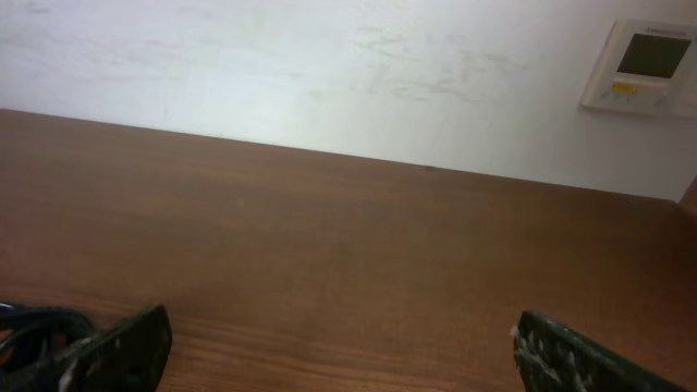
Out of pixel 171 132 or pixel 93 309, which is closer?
pixel 93 309

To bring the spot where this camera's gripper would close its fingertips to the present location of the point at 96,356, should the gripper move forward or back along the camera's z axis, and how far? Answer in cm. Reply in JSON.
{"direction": "back", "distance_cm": 2.8}

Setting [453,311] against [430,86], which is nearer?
[453,311]

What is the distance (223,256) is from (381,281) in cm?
16.3

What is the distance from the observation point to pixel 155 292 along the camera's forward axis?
31.1 cm

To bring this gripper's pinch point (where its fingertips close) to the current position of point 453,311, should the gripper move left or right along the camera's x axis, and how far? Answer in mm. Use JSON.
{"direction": "right", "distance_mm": 101}

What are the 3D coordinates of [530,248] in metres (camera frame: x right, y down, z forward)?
(0.230, 0.067, 0.436)

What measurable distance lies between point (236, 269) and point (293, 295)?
0.065m

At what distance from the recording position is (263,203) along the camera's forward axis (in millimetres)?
458

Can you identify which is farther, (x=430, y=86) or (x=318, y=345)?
(x=430, y=86)

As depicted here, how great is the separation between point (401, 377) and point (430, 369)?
0.026 metres

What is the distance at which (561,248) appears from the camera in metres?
0.444

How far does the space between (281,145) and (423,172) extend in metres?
0.249

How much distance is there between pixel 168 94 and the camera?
0.593 meters

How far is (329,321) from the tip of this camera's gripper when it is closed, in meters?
0.222

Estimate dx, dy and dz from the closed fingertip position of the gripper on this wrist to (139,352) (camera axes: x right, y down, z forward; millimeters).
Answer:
(-47, 1, -14)

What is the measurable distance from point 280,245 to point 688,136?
659 millimetres

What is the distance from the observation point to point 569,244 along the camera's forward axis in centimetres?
45.4

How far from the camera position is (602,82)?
522mm

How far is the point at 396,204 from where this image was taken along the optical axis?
493mm

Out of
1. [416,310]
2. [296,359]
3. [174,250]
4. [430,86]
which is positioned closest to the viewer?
[296,359]

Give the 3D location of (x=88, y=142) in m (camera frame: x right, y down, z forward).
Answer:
(-0.408, -0.084, 0.557)

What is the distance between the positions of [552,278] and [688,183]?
42.3cm

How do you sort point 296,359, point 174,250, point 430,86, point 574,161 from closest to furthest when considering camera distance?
point 296,359
point 174,250
point 430,86
point 574,161

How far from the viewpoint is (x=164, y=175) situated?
0.492 m

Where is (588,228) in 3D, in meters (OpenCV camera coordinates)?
(0.344, 0.047, 0.496)

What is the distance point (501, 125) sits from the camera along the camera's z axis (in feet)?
1.883
